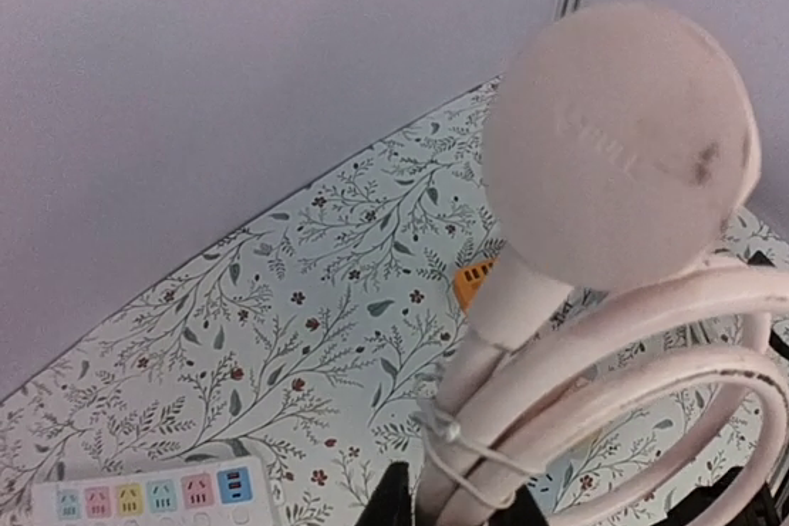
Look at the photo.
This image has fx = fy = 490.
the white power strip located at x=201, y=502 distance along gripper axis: 7 in.
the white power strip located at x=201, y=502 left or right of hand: Left.
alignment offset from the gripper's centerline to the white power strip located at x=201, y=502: Left by 10 in, down by 12 in.
